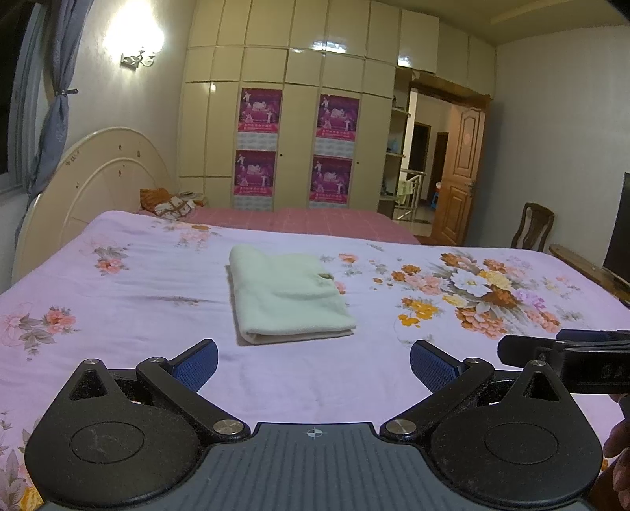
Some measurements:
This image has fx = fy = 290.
<question>Guess how far the wardrobe at pixel column 291, row 118 is from the lens.</question>
<answer>Approximately 102 in</answer>
<question>If I'm looking through this camera, how far away is the bed at pixel column 118, row 299?</question>
<answer>Approximately 18 in</answer>
<question>Locate the folded green cloth with one point.</question>
<answer>column 288, row 295</answer>
<question>depth of the spot at column 401, row 135</question>
<answer>Approximately 124 in</answer>
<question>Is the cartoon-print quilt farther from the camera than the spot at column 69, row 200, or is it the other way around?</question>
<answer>No cartoon-print quilt in this image</answer>
